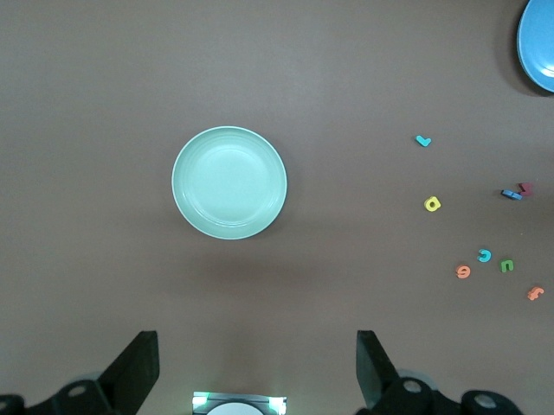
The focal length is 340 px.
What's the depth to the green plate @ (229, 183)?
It's 0.601 meters away.
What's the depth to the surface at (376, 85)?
It's 0.578 meters away.
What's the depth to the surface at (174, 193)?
It's 0.575 meters away.
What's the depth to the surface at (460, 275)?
It's 0.661 meters away.
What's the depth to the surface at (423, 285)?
It's 0.665 meters away.
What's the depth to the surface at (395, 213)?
It's 0.630 meters away.
